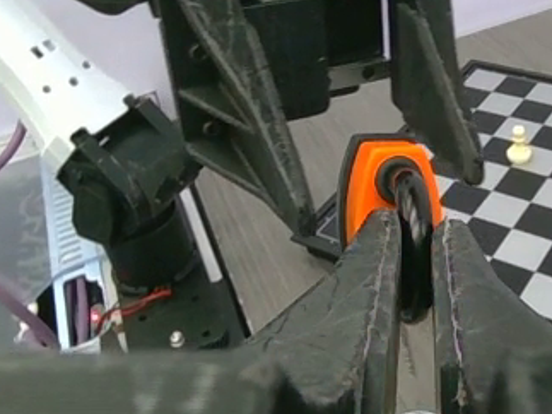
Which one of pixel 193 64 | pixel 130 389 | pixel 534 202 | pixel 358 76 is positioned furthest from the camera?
pixel 534 202

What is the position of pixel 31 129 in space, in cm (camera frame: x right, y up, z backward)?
(-16.2, 5.4, -54.5)

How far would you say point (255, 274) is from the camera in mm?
618

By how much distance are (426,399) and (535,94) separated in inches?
13.86

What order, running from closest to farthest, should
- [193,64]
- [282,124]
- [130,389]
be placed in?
1. [130,389]
2. [282,124]
3. [193,64]

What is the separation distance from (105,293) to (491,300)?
0.570 metres

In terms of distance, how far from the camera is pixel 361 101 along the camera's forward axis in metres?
0.784

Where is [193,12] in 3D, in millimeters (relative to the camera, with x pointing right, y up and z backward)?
(-25, 61, -238)

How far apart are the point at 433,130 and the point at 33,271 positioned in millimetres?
499

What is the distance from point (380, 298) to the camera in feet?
0.335

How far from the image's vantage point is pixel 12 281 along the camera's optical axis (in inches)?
26.57

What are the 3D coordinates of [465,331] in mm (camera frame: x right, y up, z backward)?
(22, -15, -86)

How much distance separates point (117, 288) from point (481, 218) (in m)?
0.292

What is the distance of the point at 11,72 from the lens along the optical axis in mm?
526

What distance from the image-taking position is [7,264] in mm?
695

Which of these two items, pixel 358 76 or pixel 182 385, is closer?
pixel 182 385

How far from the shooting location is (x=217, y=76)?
0.878 ft

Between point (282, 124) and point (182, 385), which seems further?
point (282, 124)

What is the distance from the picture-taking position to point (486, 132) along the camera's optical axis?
664 millimetres

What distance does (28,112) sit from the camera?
537 millimetres

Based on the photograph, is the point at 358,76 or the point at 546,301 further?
the point at 546,301

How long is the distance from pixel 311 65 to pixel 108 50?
0.577m

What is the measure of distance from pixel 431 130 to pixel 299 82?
5.8 cm
